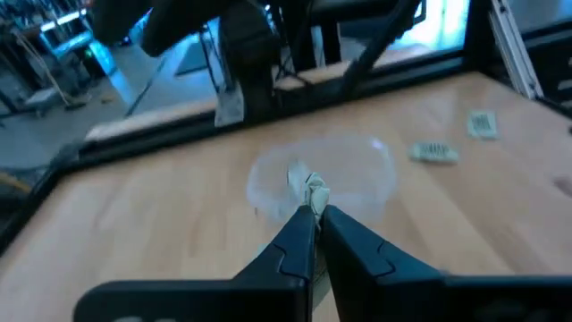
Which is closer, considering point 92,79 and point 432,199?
point 432,199

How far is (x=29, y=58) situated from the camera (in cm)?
371.6

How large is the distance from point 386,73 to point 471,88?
13.3 centimetres

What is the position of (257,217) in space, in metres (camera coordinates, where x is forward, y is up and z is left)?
(0.326, -0.060, 0.034)

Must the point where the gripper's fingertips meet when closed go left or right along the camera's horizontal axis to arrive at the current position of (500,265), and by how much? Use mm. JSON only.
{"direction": "right", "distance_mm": 159}

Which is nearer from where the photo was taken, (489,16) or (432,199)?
(432,199)

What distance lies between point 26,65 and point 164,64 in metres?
1.68

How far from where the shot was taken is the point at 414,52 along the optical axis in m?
0.54

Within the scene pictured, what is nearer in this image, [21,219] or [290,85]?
[21,219]

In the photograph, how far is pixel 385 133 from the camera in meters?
0.40

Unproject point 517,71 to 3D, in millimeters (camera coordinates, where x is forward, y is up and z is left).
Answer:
(399, 130, -320)

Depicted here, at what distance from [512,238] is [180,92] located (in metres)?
3.51

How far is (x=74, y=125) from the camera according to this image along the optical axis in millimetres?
3178

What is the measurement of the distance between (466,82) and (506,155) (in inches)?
7.37

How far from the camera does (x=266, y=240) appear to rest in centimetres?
29.8

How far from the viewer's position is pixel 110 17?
5.58 inches

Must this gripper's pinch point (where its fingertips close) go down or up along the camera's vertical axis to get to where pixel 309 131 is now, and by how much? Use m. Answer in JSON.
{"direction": "up", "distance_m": 0.068}

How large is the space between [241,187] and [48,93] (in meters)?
4.60

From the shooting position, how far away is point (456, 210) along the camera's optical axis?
27.8cm

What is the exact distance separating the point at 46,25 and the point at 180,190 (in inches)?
200.72

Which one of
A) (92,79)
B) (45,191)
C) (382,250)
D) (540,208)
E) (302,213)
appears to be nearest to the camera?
(382,250)

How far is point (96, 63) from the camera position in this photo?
450.3 cm

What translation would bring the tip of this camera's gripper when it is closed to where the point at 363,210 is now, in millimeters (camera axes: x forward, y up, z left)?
(192, -29, -68)

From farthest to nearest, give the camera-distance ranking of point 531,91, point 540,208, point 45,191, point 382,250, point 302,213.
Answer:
point 45,191 > point 531,91 > point 540,208 > point 302,213 > point 382,250

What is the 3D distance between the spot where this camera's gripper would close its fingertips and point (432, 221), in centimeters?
21.0

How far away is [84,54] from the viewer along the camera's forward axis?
4.38m

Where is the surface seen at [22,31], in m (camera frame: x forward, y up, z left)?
(3.592, 1.657, 3.322)
